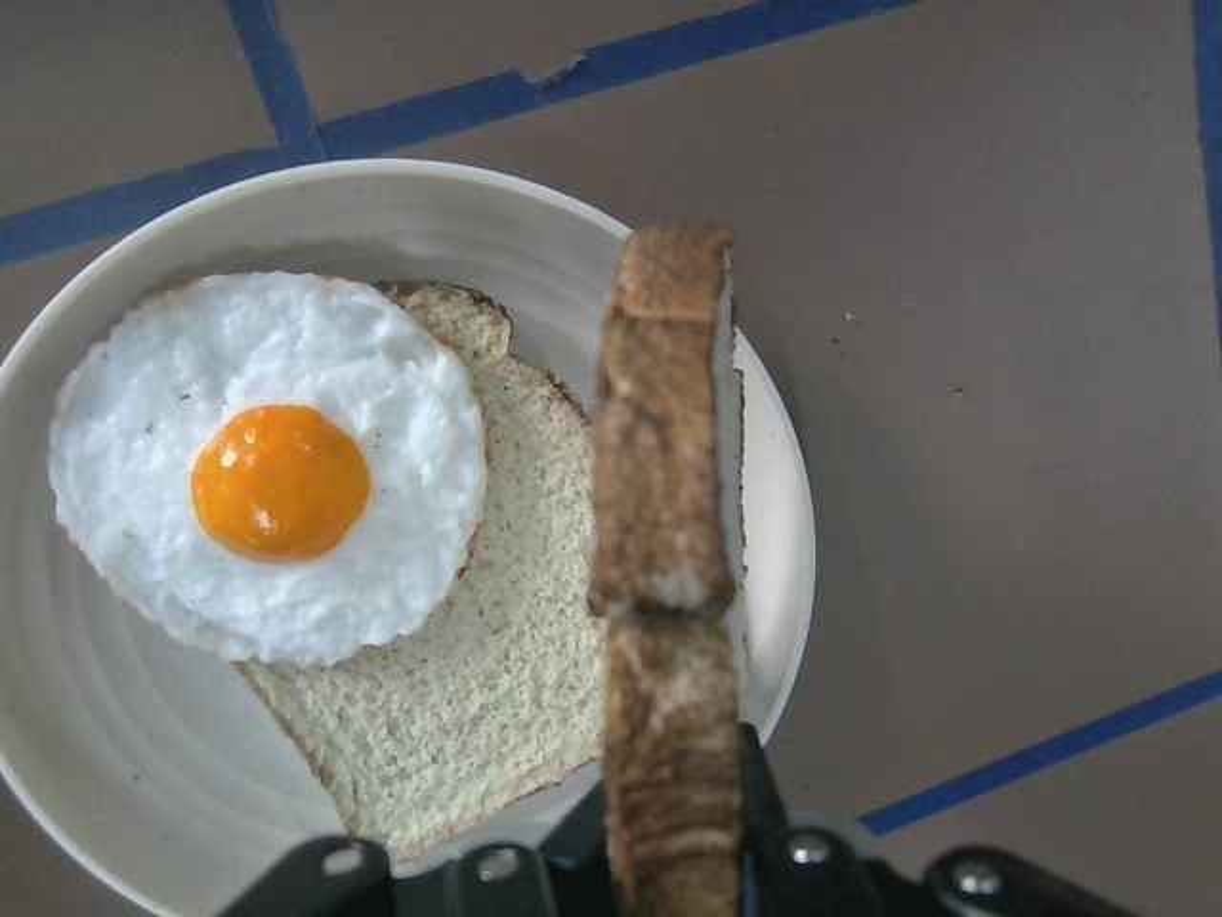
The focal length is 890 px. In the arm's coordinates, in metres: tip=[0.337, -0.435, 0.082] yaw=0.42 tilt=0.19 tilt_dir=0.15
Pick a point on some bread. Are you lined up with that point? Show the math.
Bread: at (434, 726)
Going straight down, the gripper lands at: (616, 648)
Offset right in the image ≈ -0.046 m
Offset up in the image ≈ -0.019 m
Image right, in the arm's axes = (cos(yaw), sin(yaw)) = (cos(0.42), sin(0.42)) = (0.913, 0.408)
Image up, in the arm's axes = (-sin(yaw), cos(yaw)) = (-0.408, 0.913)
Move = offset right × image right + offset up × image up = -0.046 × (0.913, 0.408) + (-0.019) × (-0.408, 0.913) = (-0.034, -0.036) m
Goal = tip + move = (0.337, -0.435) + (-0.034, -0.036) = (0.303, -0.471) m
Length of the move = √((-0.034)² + (-0.036)²) = 0.050 m
Lined up (within 0.02 m)? 0.050 ≥ 0.02, so no
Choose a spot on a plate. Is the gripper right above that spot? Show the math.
Plate: at (142, 753)
Going straight down, the gripper lands at: (616, 648)
Offset right in the image ≈ -0.116 m
Offset up in the image ≈ -0.020 m
Image right, in the arm's axes = (cos(yaw), sin(yaw)) = (cos(0.42), sin(0.42)) = (0.913, 0.408)
Image up, in the arm's axes = (-sin(yaw), cos(yaw)) = (-0.408, 0.913)
Move = offset right × image right + offset up × image up = -0.116 × (0.913, 0.408) + (-0.020) × (-0.408, 0.913) = (-0.098, -0.066) m
Goal = tip + move = (0.337, -0.435) + (-0.098, -0.066) = (0.239, -0.501) m
Length of the move = √((-0.098)² + (-0.066)²) = 0.118 m
Lined up (within 0.02 m)? 0.118 ≥ 0.02, so no
